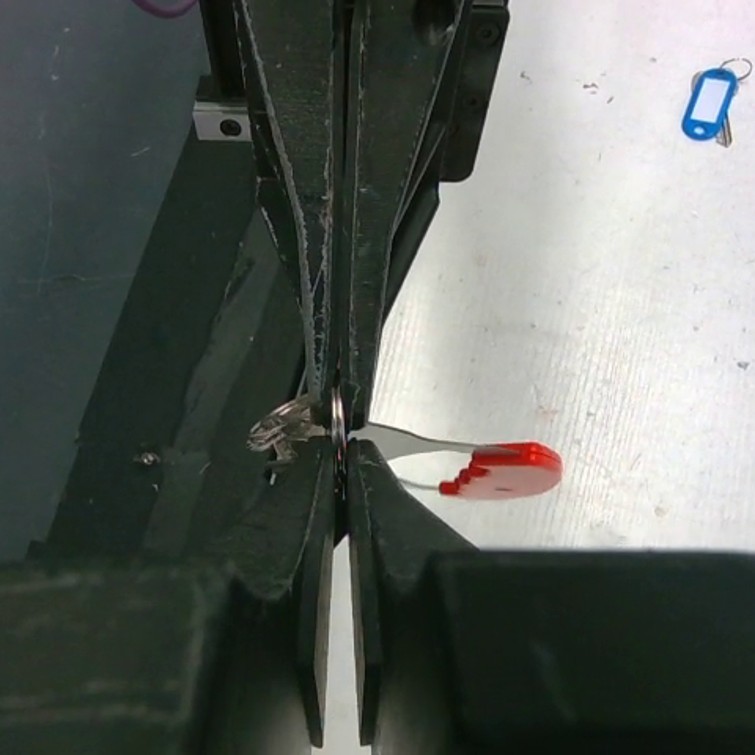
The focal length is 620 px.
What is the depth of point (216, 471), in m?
0.380
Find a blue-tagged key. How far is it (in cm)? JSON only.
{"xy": [705, 121], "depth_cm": 37.5}
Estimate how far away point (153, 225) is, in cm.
43.4
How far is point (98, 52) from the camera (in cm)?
48.7
